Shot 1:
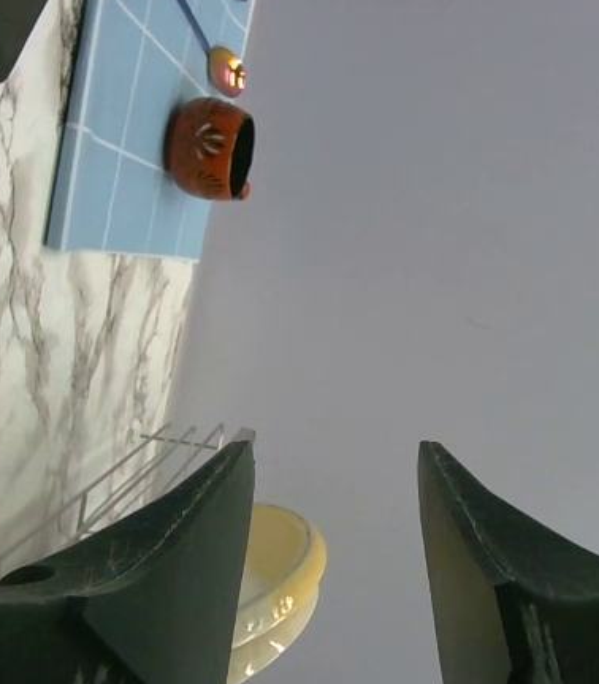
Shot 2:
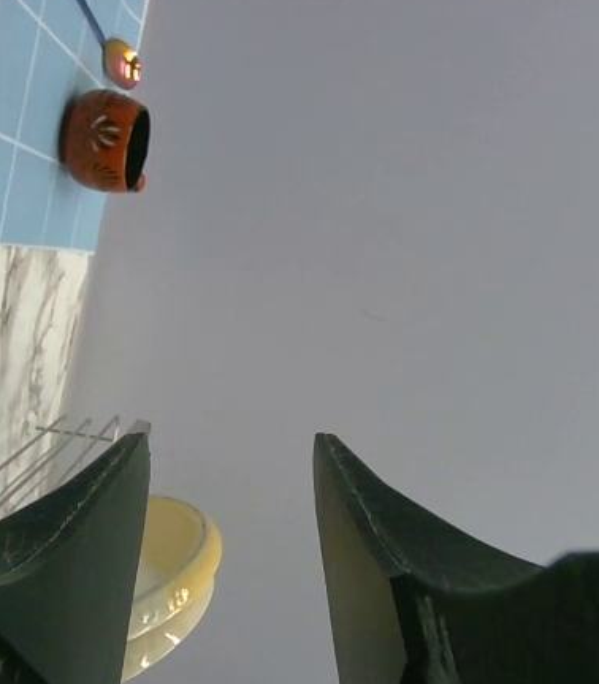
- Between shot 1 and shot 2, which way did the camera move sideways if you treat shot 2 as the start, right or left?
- Left.
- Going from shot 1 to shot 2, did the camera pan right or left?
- Right.
